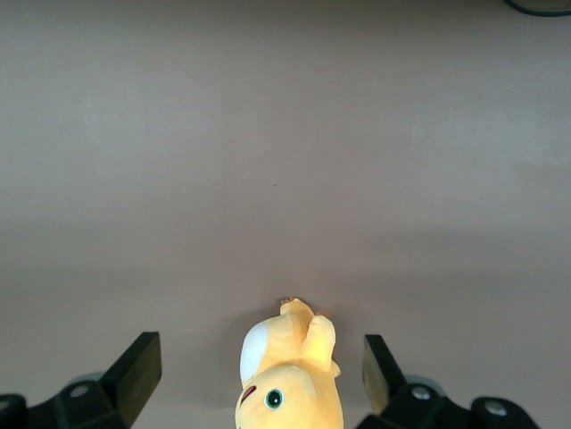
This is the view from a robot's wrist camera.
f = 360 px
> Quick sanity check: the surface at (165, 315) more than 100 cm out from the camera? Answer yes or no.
no
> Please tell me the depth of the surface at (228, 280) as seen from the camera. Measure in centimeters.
approximately 53.5 cm
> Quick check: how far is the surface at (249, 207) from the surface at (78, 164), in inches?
approximately 10.1 in
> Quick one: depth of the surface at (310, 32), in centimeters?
approximately 49.2 cm
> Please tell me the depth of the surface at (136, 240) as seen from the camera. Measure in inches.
approximately 20.9 in
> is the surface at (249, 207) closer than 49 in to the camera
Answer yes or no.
yes
